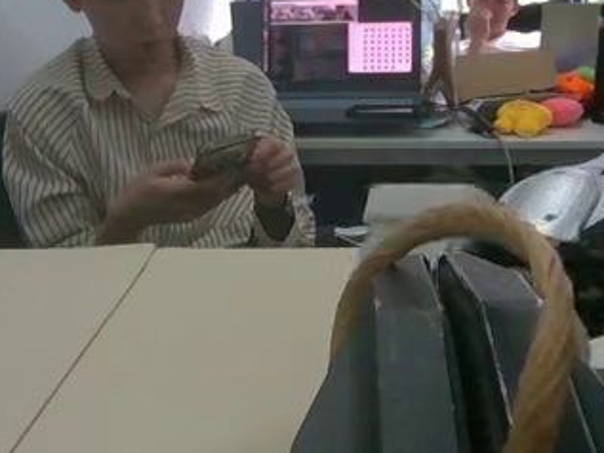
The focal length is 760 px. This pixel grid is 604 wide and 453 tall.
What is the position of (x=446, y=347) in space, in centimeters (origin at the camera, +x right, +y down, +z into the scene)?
(1.4, 1.1, 7.0)

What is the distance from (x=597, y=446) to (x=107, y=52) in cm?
98.3

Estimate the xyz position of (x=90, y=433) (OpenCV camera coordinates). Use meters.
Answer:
(-0.132, 0.130, 0.483)

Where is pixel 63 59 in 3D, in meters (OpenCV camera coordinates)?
(-0.307, -0.216, 0.993)

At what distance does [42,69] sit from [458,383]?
1.02 metres

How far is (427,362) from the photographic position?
0.07 metres

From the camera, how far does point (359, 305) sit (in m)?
0.08

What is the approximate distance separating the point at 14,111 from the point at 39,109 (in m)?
0.04

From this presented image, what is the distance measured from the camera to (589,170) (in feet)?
1.17

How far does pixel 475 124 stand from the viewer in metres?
1.21

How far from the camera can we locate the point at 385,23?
1.28m

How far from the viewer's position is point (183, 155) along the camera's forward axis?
1007 mm

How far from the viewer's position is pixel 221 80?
1.04 metres

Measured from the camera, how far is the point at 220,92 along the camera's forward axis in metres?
1.03

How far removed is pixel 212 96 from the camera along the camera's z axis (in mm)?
1022

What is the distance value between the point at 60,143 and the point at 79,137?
0.079 feet

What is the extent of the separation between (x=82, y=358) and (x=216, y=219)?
422 mm
